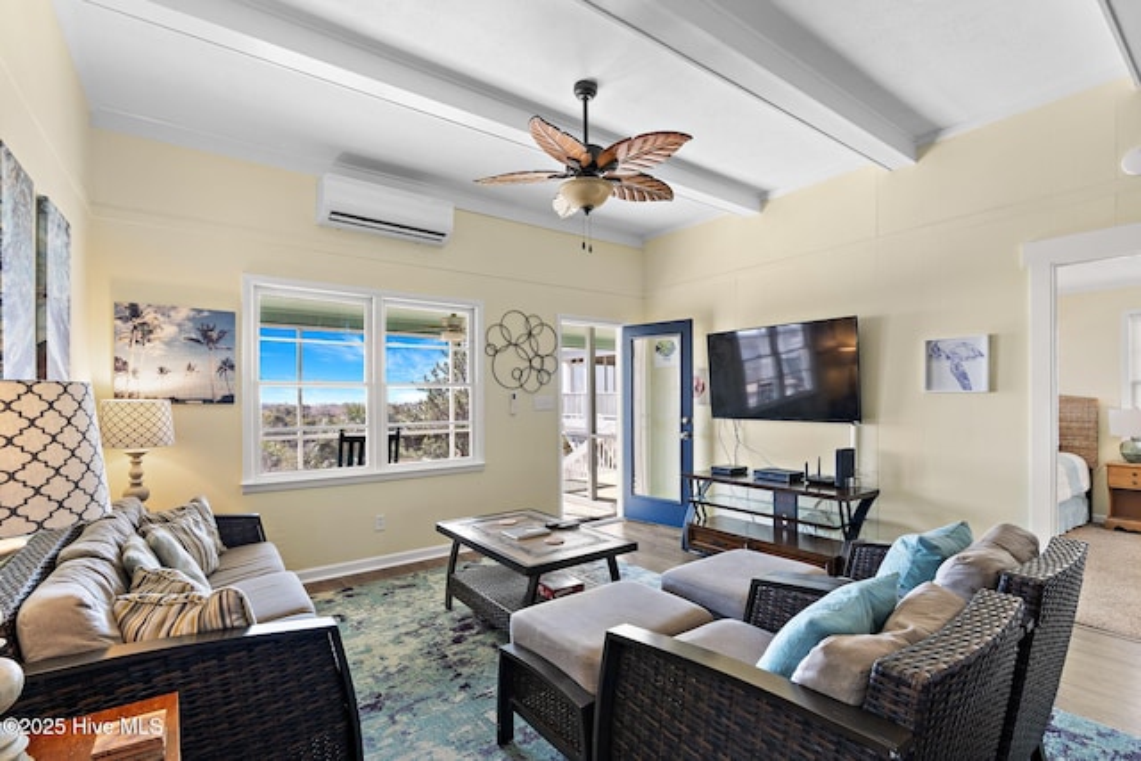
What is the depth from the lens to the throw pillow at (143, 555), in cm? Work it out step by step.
Opposite edges: (131, 535), (149, 570)
Physical span parallel to the image plane ≈ 14.3 cm
Span in the image = sqrt((149 - 131)^2 + (570 - 535)^2) = 39 px
Focal length ≈ 560 px
Distance from the camera = focal length * physical span / span in the image = 560 * 14.3 / 39 = 205.3 cm
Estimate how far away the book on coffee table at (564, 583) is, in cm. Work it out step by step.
Opposite edges: (536, 593), (583, 580)
Physical span parallel to the image plane ≈ 24.8 cm
Span in the image = sqrt((583 - 536)^2 + (593 - 580)^2) = 49 px
Distance from the camera = focal length * physical span / span in the image = 560 * 24.8 / 49 = 283.4 cm
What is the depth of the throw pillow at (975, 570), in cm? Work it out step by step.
Opposite edges: (938, 587), (1005, 550)
Physical span parallel to the image plane ≈ 21.3 cm
Span in the image = sqrt((1005 - 938)^2 + (587 - 550)^2) = 77 px
Distance from the camera = focal length * physical span / span in the image = 560 * 21.3 / 77 = 154.9 cm
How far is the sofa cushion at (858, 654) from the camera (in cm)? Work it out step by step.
Opposite edges: (818, 693), (936, 584)
Physical span parallel to the image plane ≈ 35.6 cm
Span in the image = sqrt((936 - 818)^2 + (693 - 584)^2) = 161 px
Distance from the camera = focal length * physical span / span in the image = 560 * 35.6 / 161 = 123.8 cm
